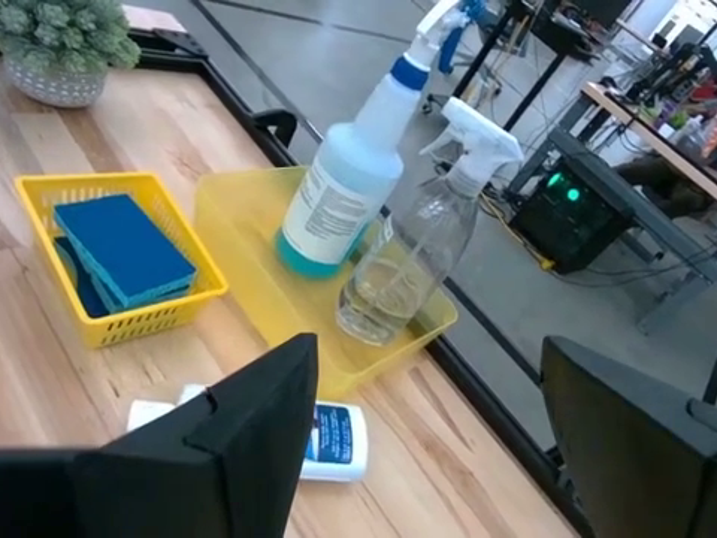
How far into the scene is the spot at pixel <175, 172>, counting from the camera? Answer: 0.58 meters
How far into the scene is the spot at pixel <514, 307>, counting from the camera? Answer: 2.37 meters
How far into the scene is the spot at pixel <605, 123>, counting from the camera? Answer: 2.75 meters
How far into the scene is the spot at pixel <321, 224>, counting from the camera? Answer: 0.50 meters
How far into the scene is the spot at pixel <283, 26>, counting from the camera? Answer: 3.49 meters
